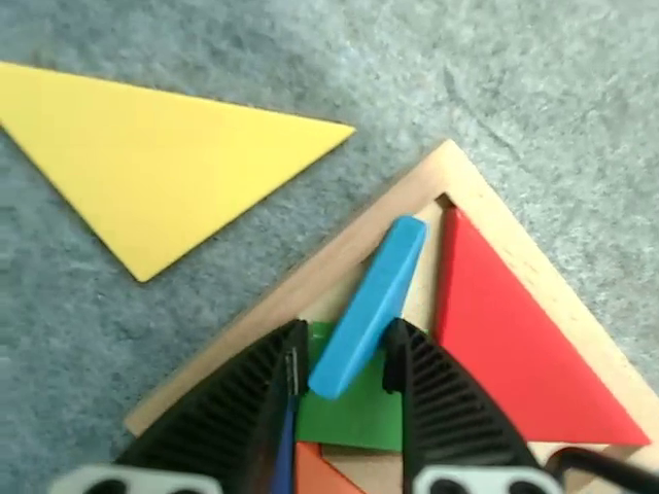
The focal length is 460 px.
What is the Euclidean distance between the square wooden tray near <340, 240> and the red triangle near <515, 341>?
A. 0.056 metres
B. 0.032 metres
A
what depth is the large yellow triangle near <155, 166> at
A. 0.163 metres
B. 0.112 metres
B
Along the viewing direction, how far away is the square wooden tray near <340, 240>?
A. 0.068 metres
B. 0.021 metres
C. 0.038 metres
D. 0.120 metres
D
